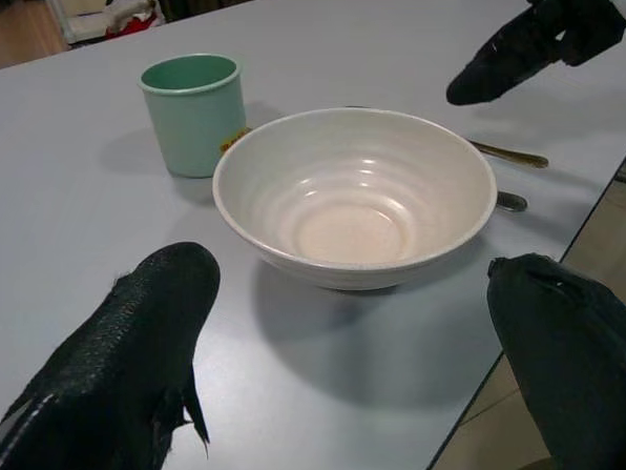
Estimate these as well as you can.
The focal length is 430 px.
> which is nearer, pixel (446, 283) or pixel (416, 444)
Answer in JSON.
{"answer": "pixel (416, 444)"}
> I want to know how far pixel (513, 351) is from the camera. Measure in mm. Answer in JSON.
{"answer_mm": 89}
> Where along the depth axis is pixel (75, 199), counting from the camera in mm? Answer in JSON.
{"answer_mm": 345}
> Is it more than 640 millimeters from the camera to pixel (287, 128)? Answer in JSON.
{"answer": false}
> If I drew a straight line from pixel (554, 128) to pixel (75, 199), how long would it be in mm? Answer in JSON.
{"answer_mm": 439}
